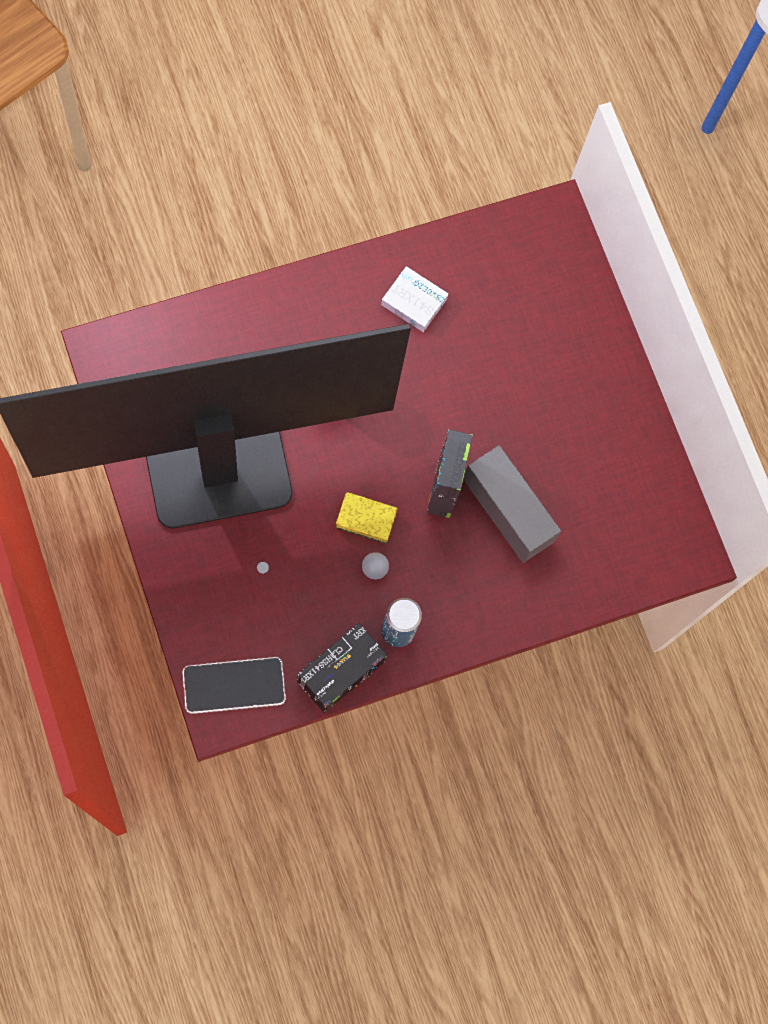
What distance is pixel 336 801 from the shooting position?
10.389ft

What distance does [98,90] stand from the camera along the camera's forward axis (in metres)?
3.52

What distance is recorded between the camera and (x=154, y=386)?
222.6 centimetres

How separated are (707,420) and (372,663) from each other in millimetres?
647

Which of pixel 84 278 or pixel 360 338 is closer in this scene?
pixel 360 338

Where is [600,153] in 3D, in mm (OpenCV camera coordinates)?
(351, -581, 2679)

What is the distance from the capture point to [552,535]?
8.515ft

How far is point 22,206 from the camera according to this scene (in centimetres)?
344.3

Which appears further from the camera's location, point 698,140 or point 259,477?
point 698,140

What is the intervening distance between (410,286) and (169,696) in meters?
0.98

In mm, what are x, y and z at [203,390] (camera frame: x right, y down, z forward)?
(-250, -168, 2283)

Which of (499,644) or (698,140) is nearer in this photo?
(499,644)

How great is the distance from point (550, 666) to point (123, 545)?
34.55 inches

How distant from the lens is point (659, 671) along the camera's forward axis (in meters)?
3.27

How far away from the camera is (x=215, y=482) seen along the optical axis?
2.63 meters

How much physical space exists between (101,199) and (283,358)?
1.39 metres

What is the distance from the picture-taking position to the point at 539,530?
259.6 cm
